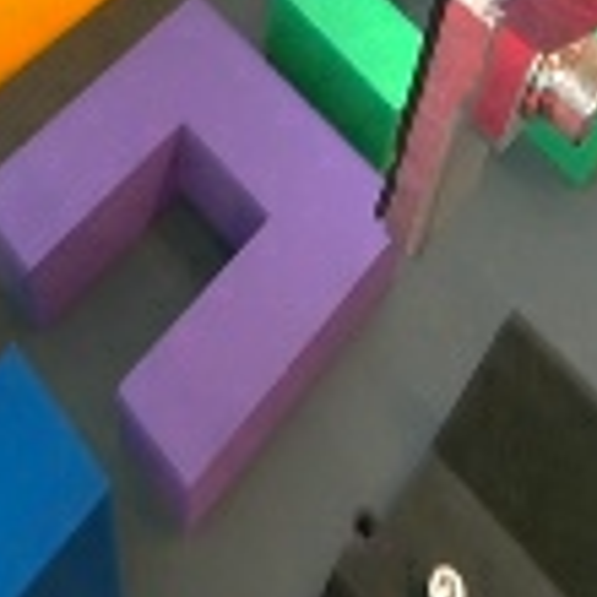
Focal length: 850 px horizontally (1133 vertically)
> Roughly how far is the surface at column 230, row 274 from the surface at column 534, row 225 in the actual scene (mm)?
121 mm
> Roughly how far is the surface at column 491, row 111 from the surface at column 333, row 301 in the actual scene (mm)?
142 mm
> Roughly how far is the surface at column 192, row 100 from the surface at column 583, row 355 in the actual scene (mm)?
145 mm
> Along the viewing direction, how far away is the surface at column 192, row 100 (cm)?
28.2 cm
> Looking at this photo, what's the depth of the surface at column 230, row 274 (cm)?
25.9 cm
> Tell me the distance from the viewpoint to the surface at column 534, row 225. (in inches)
12.6 in
